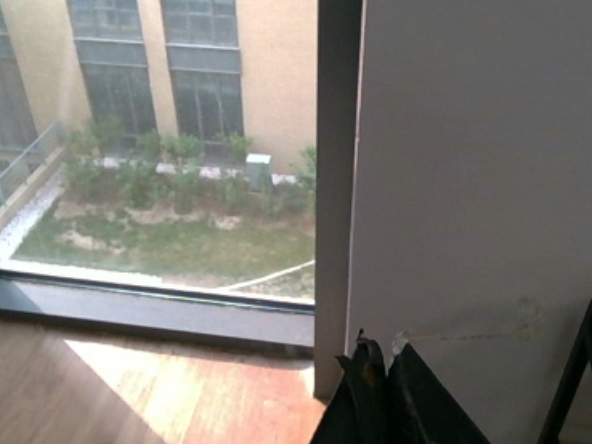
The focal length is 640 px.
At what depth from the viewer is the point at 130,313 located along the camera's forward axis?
45.79 inches

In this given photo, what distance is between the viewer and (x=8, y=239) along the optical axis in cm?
116.4

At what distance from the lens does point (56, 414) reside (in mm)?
1020

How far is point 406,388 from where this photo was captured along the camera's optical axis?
8.1cm

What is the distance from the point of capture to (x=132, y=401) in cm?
103.7

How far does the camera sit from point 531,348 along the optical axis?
0.550 m

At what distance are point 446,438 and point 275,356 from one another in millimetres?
1070

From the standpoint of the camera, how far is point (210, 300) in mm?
1181

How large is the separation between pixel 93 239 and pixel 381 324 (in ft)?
2.290

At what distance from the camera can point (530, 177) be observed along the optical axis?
0.456 m

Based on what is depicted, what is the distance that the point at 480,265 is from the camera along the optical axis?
0.510 metres

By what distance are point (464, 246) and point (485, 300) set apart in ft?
0.195

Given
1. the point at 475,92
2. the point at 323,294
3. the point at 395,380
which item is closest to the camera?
the point at 395,380

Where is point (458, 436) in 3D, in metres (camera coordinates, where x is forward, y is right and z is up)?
(0.072, 0.019, -0.025)

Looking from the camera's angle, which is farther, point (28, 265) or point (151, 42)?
point (28, 265)

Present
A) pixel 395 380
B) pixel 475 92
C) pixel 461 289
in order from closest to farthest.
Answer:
pixel 395 380, pixel 475 92, pixel 461 289

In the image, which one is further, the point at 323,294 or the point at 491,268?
the point at 323,294

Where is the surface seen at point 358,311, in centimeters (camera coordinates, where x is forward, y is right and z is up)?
(56.7, 5.6, -8.0)

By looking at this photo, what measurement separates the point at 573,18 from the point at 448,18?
7.6 centimetres

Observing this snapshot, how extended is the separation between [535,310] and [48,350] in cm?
88.3

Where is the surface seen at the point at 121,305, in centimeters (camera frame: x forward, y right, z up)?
(117.7, -31.7, -15.2)

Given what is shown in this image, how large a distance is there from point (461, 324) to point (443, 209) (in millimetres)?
122
